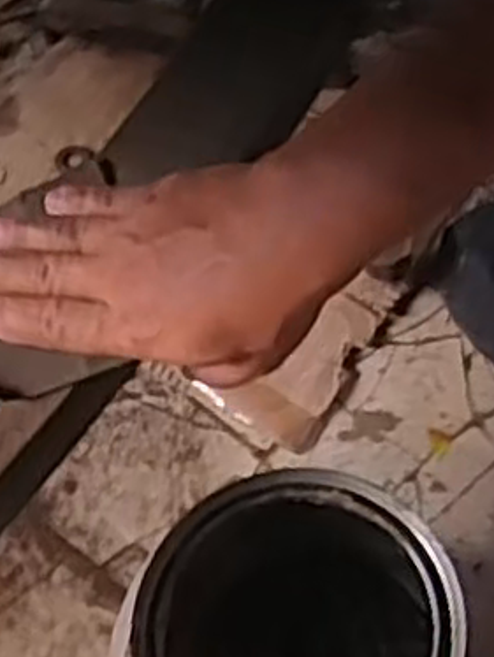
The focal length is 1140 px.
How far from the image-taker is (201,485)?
71.8 cm

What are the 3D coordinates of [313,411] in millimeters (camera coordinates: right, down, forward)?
(43, 53, 735)

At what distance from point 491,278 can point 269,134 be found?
0.845 ft

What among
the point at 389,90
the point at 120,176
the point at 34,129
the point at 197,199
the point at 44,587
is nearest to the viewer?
the point at 389,90

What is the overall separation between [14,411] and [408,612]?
0.274 m

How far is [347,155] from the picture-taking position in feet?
1.307

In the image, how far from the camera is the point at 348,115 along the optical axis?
1.323ft

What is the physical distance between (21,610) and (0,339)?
268 millimetres

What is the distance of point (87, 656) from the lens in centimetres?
68.7

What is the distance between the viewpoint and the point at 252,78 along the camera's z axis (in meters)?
0.536

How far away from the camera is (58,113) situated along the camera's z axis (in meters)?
0.852

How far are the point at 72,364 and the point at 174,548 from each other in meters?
0.113

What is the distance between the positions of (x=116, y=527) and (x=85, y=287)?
274 millimetres

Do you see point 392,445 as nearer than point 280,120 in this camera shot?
No

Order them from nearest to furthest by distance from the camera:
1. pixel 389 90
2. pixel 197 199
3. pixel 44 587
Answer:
pixel 389 90, pixel 197 199, pixel 44 587

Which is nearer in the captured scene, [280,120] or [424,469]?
[280,120]

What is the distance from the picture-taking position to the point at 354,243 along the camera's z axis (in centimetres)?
40.3

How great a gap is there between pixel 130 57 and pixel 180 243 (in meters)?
0.475

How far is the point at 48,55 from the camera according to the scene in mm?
884

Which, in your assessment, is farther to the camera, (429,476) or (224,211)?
(429,476)

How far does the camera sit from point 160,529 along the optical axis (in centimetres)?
71.2

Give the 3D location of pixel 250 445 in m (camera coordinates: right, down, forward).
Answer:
(0.003, 0.074, 0.728)

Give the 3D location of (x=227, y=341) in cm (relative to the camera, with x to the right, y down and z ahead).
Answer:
(-0.7, 0.5, 45.1)
